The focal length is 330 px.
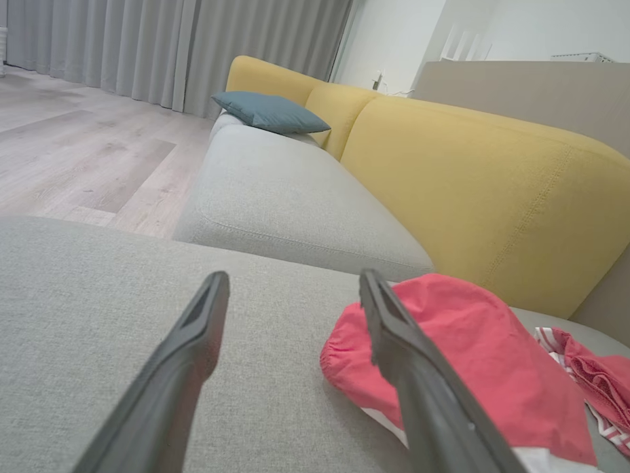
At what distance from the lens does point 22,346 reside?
0.211 metres

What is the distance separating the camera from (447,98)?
1530 mm

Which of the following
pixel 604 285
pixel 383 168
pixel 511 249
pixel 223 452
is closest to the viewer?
pixel 223 452

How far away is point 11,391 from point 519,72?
1472mm

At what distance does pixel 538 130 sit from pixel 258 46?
3272mm

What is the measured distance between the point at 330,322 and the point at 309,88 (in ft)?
8.841

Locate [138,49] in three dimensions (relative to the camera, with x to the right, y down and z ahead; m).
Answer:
(-1.684, -1.783, 3.082)

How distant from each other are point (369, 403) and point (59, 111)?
269.3 centimetres

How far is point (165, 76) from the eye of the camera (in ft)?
10.609

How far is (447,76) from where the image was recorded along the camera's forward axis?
1.577 meters

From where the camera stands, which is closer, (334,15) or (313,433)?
(313,433)

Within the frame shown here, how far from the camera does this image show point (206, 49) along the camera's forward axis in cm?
325.3

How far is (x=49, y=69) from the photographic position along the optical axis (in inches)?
118.08

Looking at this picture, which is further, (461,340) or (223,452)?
(461,340)

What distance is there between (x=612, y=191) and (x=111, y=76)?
3.863 metres

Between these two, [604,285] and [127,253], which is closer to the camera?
[127,253]

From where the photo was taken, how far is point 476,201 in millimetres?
759

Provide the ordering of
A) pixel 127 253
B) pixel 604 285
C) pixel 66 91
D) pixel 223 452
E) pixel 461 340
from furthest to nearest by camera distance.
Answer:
pixel 66 91 > pixel 604 285 > pixel 127 253 > pixel 461 340 > pixel 223 452

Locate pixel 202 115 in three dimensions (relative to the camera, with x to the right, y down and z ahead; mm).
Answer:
(-1191, -1277, 3488)

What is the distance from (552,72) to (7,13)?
13.573ft

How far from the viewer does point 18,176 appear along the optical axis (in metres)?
1.153

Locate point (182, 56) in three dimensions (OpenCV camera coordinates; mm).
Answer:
(-1285, -1759, 3193)

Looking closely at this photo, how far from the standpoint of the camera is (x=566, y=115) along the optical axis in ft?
3.167
